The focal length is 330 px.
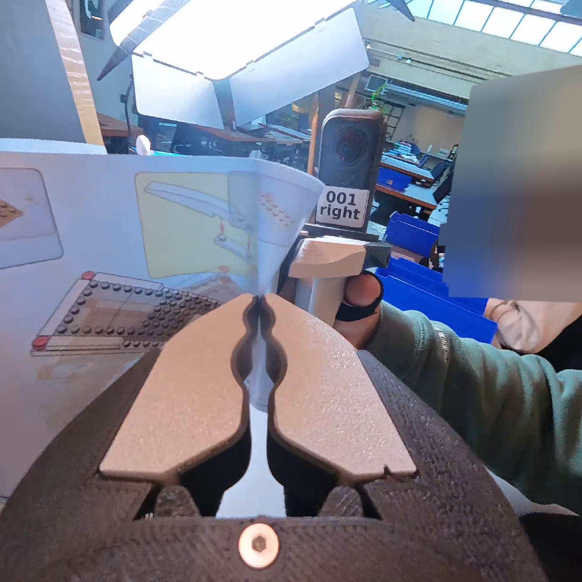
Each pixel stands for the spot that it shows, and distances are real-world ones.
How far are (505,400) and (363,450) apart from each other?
0.337m

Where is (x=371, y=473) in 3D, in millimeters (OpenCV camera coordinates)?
(15, 36, 63)

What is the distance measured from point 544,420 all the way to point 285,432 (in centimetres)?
37.5

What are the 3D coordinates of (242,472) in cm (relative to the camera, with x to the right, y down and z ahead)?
(-1.2, 4.2, 7.2)

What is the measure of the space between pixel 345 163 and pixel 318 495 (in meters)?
0.238

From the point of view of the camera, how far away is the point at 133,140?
50.6cm

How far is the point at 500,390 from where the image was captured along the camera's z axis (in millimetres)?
333

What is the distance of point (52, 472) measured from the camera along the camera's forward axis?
56mm

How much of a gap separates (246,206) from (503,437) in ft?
1.147

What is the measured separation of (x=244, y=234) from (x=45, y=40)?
0.147m

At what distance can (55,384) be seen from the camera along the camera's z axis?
11.8 centimetres

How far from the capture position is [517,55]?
555.5 centimetres

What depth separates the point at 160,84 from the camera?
0.480 meters

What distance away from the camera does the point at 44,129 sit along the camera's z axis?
158mm

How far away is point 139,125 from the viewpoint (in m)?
0.507

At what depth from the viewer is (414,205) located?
3015mm

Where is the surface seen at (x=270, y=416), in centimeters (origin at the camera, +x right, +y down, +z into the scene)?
(-0.5, 2.9, 7.3)
